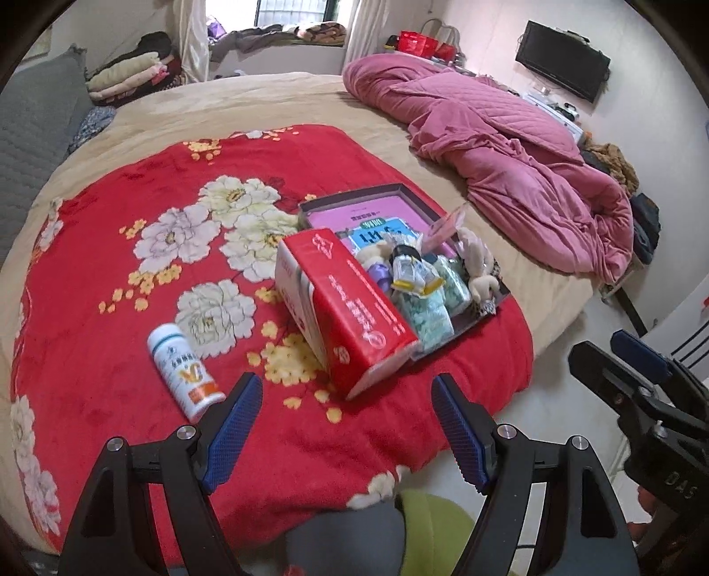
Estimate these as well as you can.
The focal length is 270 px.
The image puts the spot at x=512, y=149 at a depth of 52.6 cm.
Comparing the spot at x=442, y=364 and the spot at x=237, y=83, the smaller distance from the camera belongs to the spot at x=442, y=364.
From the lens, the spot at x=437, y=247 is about 42.6 cm away.
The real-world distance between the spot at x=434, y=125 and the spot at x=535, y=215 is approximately 38.9 cm.
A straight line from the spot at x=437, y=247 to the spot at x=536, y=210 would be 30.5 cm long.
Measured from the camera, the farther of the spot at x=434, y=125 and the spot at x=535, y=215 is the spot at x=434, y=125.
